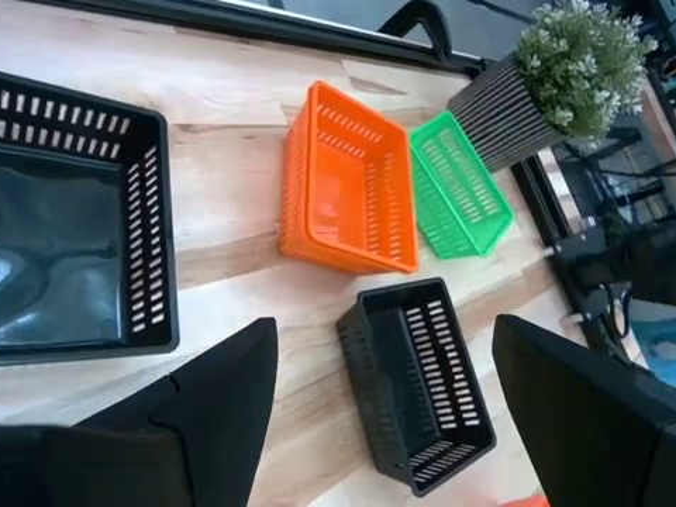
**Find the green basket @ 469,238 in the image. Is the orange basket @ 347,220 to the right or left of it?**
Left

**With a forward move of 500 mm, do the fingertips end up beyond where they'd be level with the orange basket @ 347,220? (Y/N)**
Y

